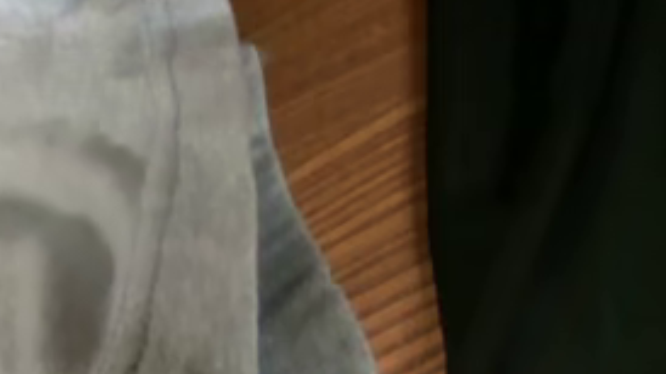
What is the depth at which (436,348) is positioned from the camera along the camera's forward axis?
0.959 ft

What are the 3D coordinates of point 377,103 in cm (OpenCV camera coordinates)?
(1.4, -2.9, 28.5)

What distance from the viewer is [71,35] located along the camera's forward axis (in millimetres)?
251

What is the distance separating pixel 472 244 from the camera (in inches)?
11.03

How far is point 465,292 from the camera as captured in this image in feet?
0.927

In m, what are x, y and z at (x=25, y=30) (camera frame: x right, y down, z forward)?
(-0.103, -0.053, 0.255)

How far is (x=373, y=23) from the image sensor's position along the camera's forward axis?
0.283 meters

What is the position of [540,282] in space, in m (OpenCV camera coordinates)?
(0.068, 0.033, 0.283)

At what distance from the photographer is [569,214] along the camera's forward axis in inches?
11.06

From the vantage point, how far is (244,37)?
28.3 cm

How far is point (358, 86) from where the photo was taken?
0.284 m

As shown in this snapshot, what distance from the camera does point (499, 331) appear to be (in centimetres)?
28.3

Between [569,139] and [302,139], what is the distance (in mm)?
86

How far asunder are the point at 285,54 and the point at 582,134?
10.0 cm
